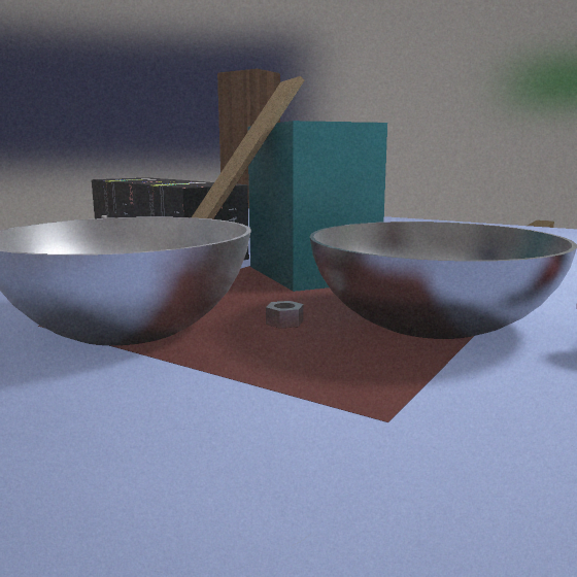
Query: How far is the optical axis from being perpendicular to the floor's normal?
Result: 14°
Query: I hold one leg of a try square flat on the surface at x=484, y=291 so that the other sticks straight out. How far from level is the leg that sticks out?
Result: 22°
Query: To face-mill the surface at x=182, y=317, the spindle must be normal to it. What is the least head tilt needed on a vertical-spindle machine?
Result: 48°
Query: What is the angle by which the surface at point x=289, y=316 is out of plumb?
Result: 0°
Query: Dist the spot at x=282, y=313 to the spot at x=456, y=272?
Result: 14 cm
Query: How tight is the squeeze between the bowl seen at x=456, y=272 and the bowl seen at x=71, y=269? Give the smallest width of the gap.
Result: 4 cm
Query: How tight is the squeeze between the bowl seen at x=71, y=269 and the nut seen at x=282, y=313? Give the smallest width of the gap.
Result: 3 cm
